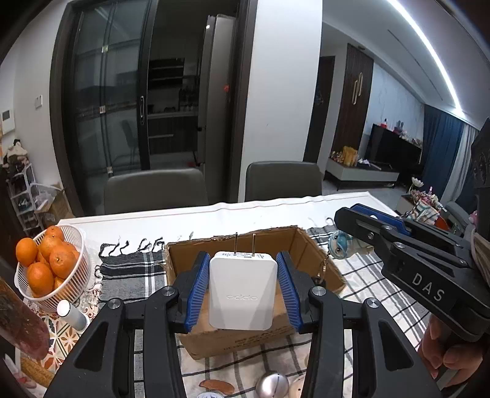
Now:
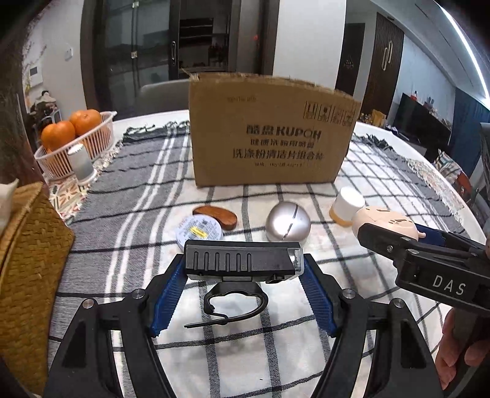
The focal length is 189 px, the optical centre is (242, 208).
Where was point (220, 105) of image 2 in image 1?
[210, 340]
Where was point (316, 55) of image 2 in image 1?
[289, 105]
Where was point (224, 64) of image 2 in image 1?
[194, 109]
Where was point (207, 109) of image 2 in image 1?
[198, 343]
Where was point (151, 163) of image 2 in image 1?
hidden
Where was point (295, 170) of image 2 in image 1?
[277, 337]
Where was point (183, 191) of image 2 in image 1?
[183, 361]
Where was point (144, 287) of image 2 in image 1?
out of view
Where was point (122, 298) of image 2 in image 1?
out of view
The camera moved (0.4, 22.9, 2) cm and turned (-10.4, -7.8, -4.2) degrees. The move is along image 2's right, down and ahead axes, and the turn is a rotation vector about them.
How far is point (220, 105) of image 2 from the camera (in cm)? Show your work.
Same point in image 1: (210, 340)
Lens distortion: too large to triangulate
Depth by eye ≈ 18.6 cm
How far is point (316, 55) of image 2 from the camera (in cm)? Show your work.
Same point in image 1: (289, 105)
Lens distortion: too large to triangulate
Depth by eye ≈ 105.7 cm
